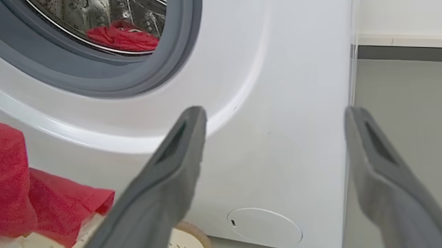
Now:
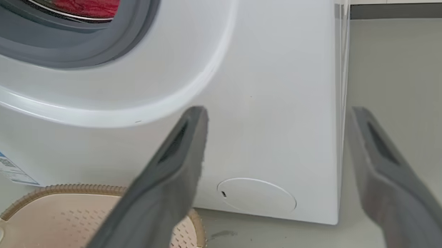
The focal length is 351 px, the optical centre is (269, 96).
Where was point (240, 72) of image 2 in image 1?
[262, 110]
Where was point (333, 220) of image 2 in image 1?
out of view
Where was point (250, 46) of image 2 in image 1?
[273, 88]
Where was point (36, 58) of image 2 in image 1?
[72, 86]
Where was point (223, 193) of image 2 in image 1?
[233, 222]
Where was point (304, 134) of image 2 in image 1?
[315, 169]
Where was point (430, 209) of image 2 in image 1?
on the gripper
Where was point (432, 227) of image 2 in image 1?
on the gripper
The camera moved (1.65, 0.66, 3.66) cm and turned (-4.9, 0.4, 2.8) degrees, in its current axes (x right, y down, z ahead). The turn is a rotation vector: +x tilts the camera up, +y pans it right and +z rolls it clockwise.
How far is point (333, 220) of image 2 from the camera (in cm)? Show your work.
In image 1: out of view, so can't triangulate
Estimated depth ≈ 50.7 cm
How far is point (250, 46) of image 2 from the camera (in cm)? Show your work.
In image 1: (273, 88)
Lens distortion: small
Without the rotation = (273, 88) rotated by (4.9, -0.4, -2.8) degrees = (269, 58)
Shift in x = 269 − 250 = 19 px
Pixels from centre = 269 − 269 = 0 px
Depth = (focal length × move right − pixels from centre × move ahead) ÷ shift = (351 × 1.65 − 0 × 3.66) ÷ 19 = (579.15 − 0) ÷ 19 = 579.15 ÷ 19 = 30.5 cm
